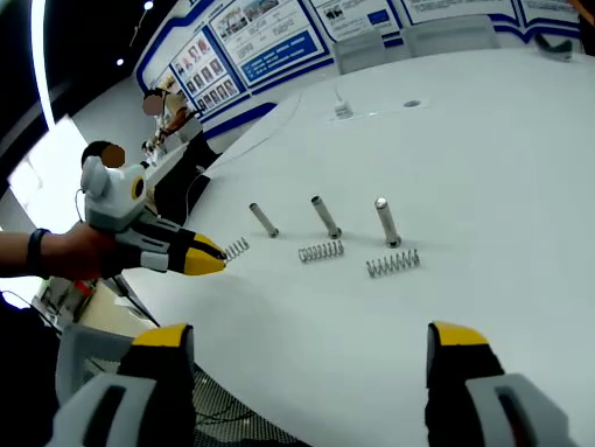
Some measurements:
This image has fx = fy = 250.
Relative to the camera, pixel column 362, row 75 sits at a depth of 0.861 m.
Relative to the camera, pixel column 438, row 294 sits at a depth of 0.181 m.
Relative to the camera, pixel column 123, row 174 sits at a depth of 0.208 m.
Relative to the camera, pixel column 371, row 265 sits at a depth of 0.236 m.
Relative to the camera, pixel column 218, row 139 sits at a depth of 3.656 m.
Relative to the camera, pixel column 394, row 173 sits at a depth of 0.324 m.
